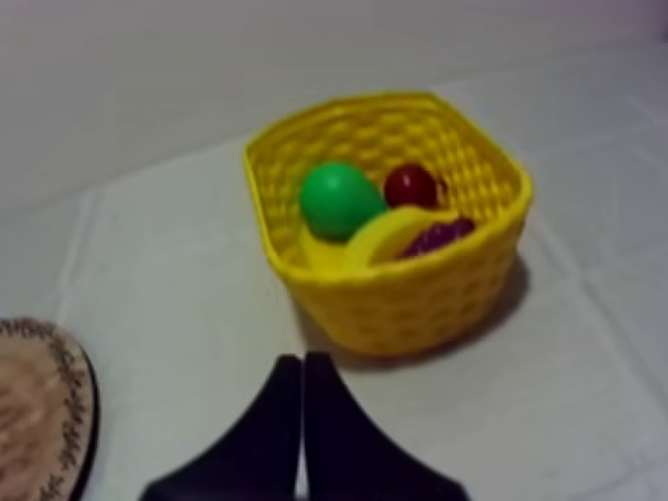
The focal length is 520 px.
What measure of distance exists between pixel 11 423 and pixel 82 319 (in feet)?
0.415

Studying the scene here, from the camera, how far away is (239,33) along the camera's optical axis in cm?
58.1

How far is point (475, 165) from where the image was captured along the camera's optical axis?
0.395 metres

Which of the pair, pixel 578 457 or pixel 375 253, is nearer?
pixel 578 457

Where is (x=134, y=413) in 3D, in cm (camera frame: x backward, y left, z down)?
(-36.4, 15.3, 12.6)

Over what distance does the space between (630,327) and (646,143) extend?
10.44 inches

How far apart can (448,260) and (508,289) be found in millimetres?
129

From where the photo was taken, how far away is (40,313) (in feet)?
1.554

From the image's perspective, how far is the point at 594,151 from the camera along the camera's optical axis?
0.494 metres

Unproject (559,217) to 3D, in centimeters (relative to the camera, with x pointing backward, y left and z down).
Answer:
(-43.3, -20.2, -2.9)

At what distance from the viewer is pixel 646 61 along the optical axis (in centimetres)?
63.0

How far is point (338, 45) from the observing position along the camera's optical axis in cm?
61.5

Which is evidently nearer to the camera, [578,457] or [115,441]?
[578,457]

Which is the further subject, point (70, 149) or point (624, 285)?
point (70, 149)

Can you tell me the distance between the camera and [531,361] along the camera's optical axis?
333 millimetres

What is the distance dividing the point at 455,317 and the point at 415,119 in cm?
19.8

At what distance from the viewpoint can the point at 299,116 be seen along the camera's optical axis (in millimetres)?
432

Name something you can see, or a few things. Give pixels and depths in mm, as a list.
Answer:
- yellow basket (420, 299): 303 mm
- banana (392, 235): 412 mm
